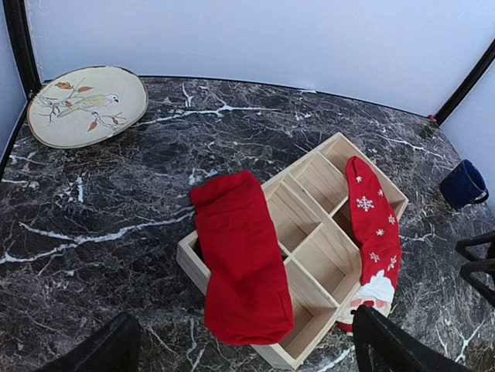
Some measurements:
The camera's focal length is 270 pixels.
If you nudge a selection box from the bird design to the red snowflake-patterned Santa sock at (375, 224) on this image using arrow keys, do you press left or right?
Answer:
right
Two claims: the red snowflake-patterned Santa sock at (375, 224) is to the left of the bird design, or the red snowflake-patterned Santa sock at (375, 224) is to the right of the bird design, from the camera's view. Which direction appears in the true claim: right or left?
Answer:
right
